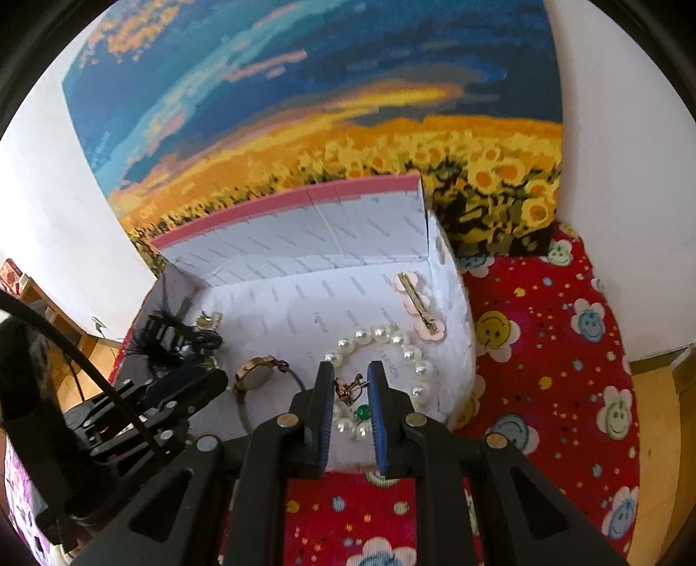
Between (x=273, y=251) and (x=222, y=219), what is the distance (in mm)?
56

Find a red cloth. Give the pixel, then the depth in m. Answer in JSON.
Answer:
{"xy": [544, 348], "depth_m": 0.144}

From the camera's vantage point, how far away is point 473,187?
0.546ft

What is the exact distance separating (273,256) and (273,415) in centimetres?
14.2

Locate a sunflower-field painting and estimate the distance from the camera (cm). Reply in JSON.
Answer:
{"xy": [304, 108], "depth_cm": 14.7}

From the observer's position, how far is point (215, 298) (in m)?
0.269

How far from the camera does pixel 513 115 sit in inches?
4.64

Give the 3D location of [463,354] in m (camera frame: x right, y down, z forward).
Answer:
(0.056, 0.026, 0.121)

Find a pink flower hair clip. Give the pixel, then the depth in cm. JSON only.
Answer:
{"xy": [420, 308], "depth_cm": 17.9}

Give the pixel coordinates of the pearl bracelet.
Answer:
[383,344]

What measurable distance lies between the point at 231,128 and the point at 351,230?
0.130m

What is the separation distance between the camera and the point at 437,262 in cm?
18.4

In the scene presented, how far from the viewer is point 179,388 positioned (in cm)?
13.8

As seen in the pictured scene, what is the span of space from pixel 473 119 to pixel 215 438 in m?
0.211

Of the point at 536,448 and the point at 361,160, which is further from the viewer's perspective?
the point at 361,160

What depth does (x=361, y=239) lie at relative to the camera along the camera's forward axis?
0.207 metres

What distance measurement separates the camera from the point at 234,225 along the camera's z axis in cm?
20.5

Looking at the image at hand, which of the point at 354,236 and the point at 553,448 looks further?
the point at 354,236

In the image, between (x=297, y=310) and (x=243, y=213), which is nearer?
(x=243, y=213)

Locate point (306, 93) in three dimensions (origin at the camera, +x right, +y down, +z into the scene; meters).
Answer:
(-0.029, -0.141, 0.139)

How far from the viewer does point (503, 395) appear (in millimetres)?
137
